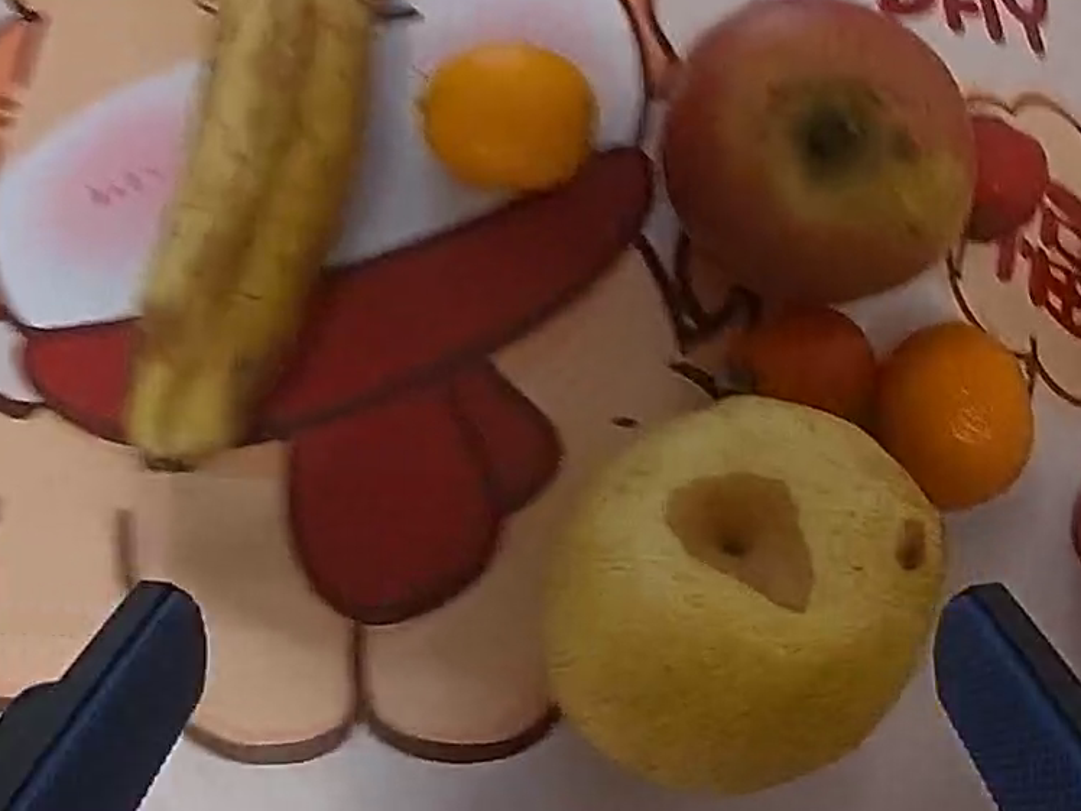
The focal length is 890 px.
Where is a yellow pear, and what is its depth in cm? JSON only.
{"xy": [740, 593], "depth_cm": 13.0}
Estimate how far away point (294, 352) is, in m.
0.180
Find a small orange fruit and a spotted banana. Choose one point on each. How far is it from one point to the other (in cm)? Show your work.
Small orange fruit: at (506, 116), depth ≈ 17.3 cm
Spotted banana: at (263, 143), depth ≈ 15.3 cm
Offset across the image ≈ 4.4 cm
Depth offset = 17.3 - 15.3 = 2.0 cm
Total distance = √(offset across the image² + depth offset²) = √(4.4² + 2.0²) = 4.8 cm
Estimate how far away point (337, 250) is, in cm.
18.6
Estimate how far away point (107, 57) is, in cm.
18.7
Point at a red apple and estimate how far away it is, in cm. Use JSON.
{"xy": [818, 143], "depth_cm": 15.4}
